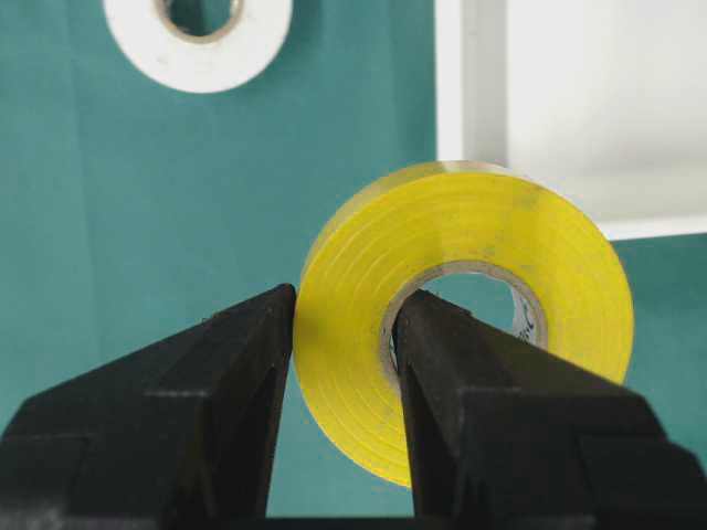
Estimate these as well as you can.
<question>Please compute the straight-line distance between pixel x=106, y=218 and the yellow tape roll at x=442, y=254. A rough figure will do.</question>
<answer>0.23 m</answer>
<question>How far apart, point to point, are pixel x=315, y=39 and pixel x=31, y=243? A rough figure will do.</question>
<answer>0.16 m</answer>
<question>Is the yellow tape roll at x=442, y=254 in excess of 0.3 m from the lens? (yes/no)</question>
<answer>no</answer>
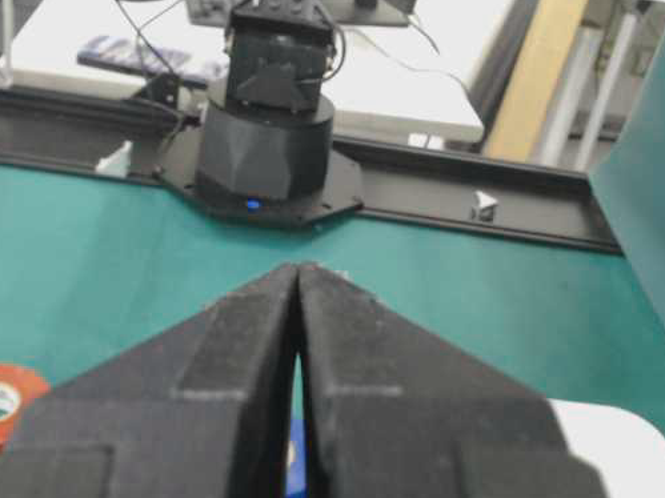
<question>Please compute the straight-line distance between pixel x=404, y=394 and pixel x=144, y=128. A rough figure will do.</question>
<answer>0.85 m</answer>
<question>How far apart, point to point, are pixel x=476, y=81 and pixel x=95, y=32? A rough figure will do.</question>
<answer>1.80 m</answer>
<question>Is pixel x=49, y=39 in excess of 0.8 m from the lens? (yes/no)</question>
<answer>yes</answer>
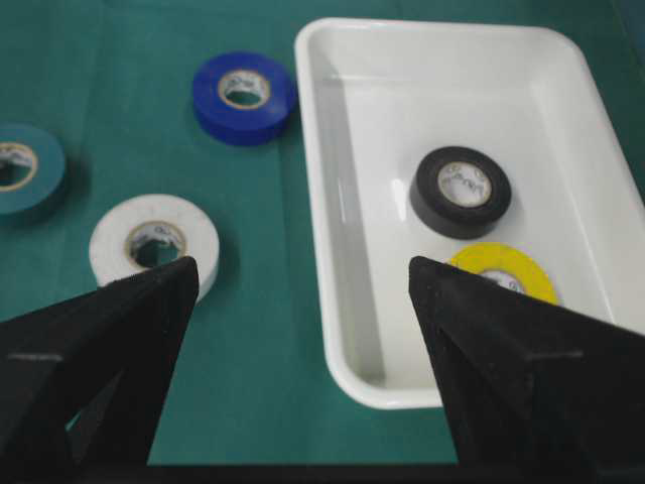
<question>Please compute the straight-line distance between the yellow roll at x=503, y=273 and pixel x=470, y=303. A rough figure will do.</question>
<answer>0.31 m</answer>
<question>How far apart, point to point, are pixel x=316, y=294 and pixel x=457, y=176? A rough figure will do.</question>
<answer>0.13 m</answer>
<question>Is the yellow roll at x=503, y=273 in excess of 1 m from the lens? (yes/no)</question>
<answer>no</answer>
